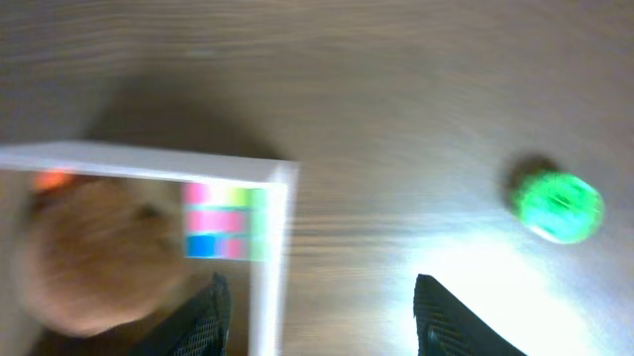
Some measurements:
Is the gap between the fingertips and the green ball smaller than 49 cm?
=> yes
